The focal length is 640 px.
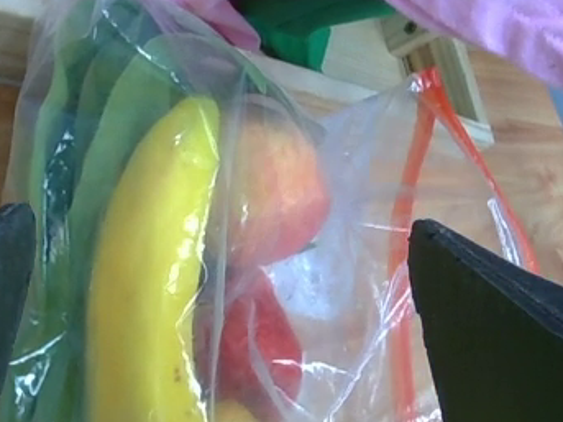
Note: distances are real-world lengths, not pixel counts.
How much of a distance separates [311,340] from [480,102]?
0.304 metres

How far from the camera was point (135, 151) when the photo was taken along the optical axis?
20.0 cm

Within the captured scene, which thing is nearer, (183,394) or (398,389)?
(183,394)

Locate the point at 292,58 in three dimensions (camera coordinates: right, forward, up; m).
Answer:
(0.007, 0.401, 0.096)

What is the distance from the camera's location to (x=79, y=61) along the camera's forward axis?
190mm

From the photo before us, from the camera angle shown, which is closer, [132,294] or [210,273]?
[132,294]

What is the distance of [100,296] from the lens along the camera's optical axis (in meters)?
0.188

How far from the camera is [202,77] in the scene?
224 millimetres

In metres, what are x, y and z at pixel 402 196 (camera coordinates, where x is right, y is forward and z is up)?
(0.051, 0.276, 0.007)

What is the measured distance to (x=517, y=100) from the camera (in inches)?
27.44

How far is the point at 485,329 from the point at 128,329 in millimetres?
108

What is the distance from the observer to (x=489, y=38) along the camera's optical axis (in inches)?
7.74

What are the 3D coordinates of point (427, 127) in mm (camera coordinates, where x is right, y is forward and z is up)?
(62, 278, 36)

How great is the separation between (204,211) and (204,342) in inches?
1.59

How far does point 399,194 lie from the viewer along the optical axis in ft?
0.910

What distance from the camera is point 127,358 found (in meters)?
0.184

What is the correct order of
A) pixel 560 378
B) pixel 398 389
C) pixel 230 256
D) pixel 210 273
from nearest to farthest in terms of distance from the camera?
pixel 560 378 < pixel 210 273 < pixel 230 256 < pixel 398 389

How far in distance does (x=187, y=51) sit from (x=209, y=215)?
5.9cm

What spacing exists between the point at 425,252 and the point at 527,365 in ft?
0.153

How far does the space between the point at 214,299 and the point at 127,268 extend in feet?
0.106

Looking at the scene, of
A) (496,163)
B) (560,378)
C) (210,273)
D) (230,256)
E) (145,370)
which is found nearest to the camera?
(560,378)

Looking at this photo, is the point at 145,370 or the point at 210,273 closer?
the point at 145,370

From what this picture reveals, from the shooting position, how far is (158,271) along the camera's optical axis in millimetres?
190
